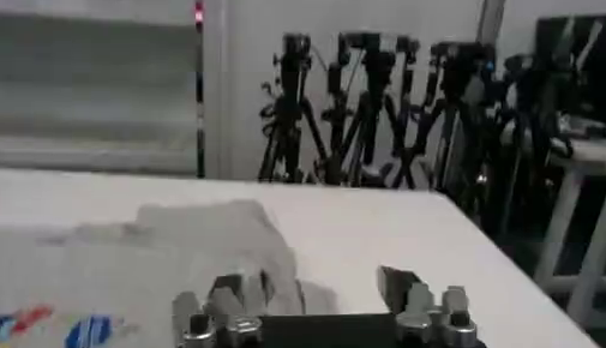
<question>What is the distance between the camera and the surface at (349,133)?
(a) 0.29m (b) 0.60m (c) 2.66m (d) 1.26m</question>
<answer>(d) 1.26m</answer>
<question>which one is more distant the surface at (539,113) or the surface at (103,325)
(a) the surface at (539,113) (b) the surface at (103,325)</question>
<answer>(a) the surface at (539,113)</answer>
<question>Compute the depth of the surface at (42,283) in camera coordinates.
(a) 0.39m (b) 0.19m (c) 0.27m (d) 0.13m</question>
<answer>(a) 0.39m</answer>
